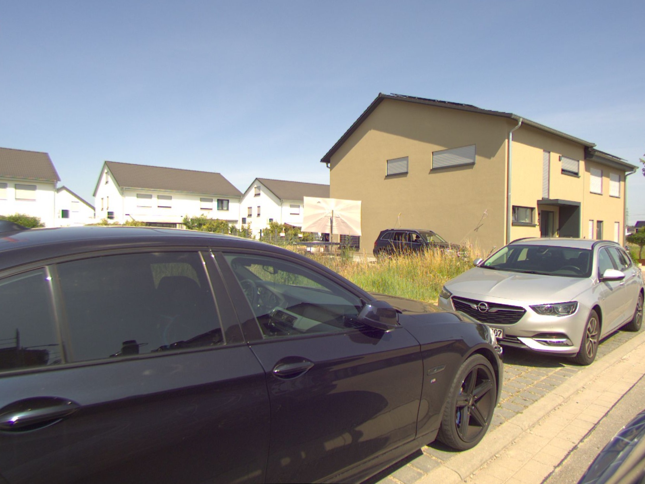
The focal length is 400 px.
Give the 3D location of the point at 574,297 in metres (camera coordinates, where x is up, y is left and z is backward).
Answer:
(-0.61, -2.89, -4.73)

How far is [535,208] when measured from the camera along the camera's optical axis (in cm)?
1894

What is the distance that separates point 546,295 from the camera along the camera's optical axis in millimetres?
4768

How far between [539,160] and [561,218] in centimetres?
350

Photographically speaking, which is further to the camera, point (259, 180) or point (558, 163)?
point (259, 180)

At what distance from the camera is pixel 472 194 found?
1827 cm

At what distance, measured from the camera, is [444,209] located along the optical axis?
763 inches

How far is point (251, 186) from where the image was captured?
2321 inches

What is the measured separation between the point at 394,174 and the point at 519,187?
624 cm

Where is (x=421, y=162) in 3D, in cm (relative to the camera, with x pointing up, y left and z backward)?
(384, -498, -2038)

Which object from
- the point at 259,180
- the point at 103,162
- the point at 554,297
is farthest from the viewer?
the point at 259,180

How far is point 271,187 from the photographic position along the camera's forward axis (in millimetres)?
54818

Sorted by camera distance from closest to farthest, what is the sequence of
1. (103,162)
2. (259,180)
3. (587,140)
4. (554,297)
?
(554,297)
(587,140)
(103,162)
(259,180)

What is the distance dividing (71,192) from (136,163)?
19.4 m

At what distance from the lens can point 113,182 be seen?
138ft

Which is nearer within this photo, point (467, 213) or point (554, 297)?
point (554, 297)

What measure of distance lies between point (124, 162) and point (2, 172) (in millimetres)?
13608

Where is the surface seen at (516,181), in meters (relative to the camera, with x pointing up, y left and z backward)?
(2.50, -8.30, -17.49)

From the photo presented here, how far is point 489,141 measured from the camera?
57.7ft

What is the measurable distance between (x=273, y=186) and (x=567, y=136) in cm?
3995

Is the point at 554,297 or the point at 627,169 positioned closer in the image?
the point at 554,297

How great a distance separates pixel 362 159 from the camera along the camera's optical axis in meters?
23.6

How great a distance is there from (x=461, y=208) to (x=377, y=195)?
17.7 ft
